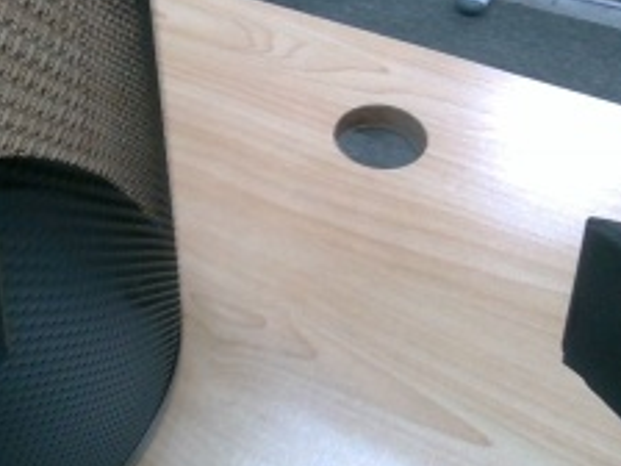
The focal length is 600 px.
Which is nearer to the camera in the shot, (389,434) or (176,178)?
(389,434)

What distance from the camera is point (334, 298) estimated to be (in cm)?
27.6

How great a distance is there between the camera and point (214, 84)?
36.0 centimetres

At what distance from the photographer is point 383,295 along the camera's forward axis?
278mm

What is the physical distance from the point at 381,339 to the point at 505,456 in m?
0.062

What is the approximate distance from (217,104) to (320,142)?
0.220ft

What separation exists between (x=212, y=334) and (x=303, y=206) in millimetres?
83

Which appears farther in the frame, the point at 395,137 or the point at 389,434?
the point at 395,137

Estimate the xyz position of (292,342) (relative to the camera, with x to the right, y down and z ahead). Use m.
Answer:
(-0.009, 0.047, 0.262)

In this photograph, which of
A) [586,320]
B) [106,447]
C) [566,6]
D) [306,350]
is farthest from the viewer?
[566,6]

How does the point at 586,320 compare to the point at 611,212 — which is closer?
the point at 586,320

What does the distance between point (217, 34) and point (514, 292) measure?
0.243 meters

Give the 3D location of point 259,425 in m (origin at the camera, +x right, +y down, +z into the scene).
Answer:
(-0.021, 0.076, 0.240)

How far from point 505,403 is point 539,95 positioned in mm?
192

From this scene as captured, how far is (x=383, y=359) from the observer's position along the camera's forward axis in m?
0.260

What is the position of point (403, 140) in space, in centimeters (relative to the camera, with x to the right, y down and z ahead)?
(5.1, -5.2, 34.5)

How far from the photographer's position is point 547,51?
1404mm

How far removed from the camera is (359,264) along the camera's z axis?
28.8cm

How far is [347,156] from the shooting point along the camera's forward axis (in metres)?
0.333

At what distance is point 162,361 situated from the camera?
22.7 cm

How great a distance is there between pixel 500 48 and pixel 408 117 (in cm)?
116.9

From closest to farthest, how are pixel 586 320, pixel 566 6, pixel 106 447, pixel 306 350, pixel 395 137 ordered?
pixel 586 320 → pixel 106 447 → pixel 306 350 → pixel 395 137 → pixel 566 6

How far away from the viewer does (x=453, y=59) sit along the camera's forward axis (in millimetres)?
382
